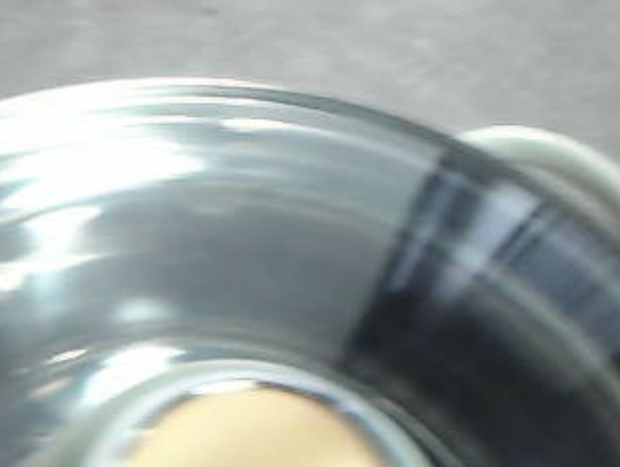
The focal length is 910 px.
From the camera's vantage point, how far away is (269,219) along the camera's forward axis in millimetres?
229

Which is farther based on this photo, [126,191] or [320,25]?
[320,25]

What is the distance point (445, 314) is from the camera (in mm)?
235

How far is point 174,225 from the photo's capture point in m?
0.23

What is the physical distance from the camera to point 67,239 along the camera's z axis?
0.22 m

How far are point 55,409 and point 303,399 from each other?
0.13 metres

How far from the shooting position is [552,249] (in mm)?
226

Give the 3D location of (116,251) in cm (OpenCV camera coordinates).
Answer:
(-4.7, 0.4, 22.3)

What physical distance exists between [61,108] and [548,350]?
131 millimetres

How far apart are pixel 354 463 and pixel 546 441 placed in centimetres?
13.3

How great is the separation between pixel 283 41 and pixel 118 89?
0.720 feet

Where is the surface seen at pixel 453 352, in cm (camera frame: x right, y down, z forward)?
(3.7, 3.1, 23.8)

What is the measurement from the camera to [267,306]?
0.24m

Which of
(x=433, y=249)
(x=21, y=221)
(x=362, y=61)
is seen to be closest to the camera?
(x=21, y=221)

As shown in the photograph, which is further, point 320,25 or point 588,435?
point 320,25

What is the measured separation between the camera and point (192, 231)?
0.23m

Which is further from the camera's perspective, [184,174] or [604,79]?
[604,79]

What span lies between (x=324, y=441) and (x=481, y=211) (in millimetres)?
127

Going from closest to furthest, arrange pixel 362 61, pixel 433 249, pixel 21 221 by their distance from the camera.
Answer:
pixel 21 221
pixel 433 249
pixel 362 61

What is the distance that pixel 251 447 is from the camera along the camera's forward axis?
0.11 m

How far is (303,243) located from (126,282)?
4.6cm

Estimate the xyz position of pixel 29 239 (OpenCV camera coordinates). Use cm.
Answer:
(-6.6, 0.1, 21.3)

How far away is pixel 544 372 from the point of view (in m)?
0.23
